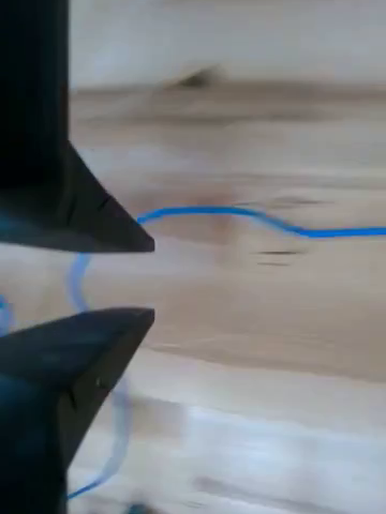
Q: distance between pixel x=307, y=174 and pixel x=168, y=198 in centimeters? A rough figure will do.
About 5 centimetres apart.
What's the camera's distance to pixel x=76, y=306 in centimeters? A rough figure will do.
Depth: 18 centimetres.
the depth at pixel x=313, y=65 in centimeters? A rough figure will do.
The camera is 11 centimetres from pixel x=313, y=65.
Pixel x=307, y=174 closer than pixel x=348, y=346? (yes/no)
Yes
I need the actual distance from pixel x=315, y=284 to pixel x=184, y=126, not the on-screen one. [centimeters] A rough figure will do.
Roughly 8 centimetres.
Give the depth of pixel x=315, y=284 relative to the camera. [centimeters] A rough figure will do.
It's about 15 centimetres away.
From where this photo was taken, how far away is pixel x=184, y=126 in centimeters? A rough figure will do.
Roughly 13 centimetres from the viewpoint.
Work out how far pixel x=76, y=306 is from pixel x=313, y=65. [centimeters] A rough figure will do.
Approximately 15 centimetres.
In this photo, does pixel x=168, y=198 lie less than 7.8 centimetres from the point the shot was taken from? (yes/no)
No
